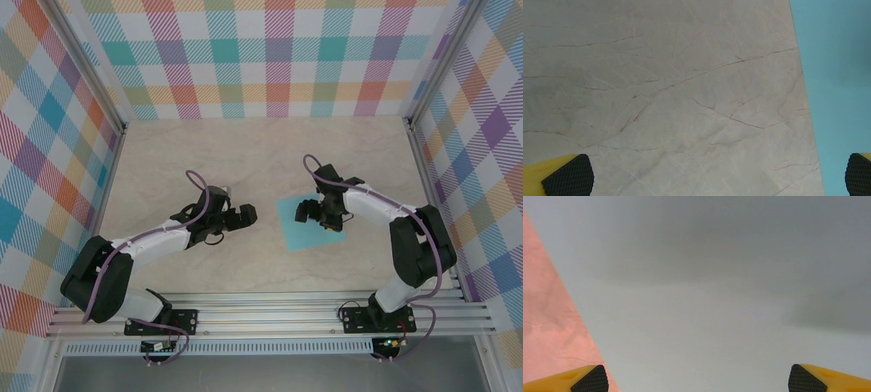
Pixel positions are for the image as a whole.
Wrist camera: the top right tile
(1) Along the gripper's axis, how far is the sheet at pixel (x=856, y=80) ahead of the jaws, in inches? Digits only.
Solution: 6
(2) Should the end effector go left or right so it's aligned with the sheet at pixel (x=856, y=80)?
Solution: right
